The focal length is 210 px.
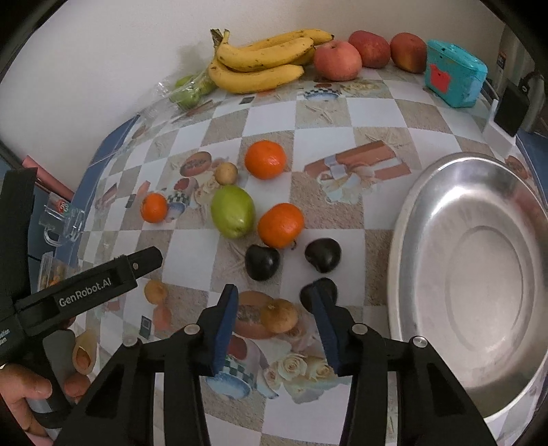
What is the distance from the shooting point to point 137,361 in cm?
5.4

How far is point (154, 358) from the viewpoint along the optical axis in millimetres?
61

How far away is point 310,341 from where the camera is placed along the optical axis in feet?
0.467

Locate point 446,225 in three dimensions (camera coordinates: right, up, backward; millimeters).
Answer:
(149, 9, -135)

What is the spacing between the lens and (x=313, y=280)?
0.159 metres

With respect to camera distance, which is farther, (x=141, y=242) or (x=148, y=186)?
(x=148, y=186)

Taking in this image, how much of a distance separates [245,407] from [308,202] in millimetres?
190

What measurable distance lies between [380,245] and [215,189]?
0.177 m

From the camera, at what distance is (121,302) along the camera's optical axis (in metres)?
0.212

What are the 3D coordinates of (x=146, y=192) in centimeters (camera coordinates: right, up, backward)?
(-19.0, 6.5, -27.1)

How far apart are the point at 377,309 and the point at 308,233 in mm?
84

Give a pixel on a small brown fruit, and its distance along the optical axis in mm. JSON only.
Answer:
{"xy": [279, 316], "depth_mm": 135}

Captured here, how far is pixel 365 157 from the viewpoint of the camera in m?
0.182

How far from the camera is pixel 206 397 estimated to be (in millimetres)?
143

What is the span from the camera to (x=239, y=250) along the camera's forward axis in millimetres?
188

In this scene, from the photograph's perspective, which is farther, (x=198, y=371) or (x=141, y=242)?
(x=141, y=242)

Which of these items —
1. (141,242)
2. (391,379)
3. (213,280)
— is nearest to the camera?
(391,379)

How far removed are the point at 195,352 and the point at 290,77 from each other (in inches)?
13.22
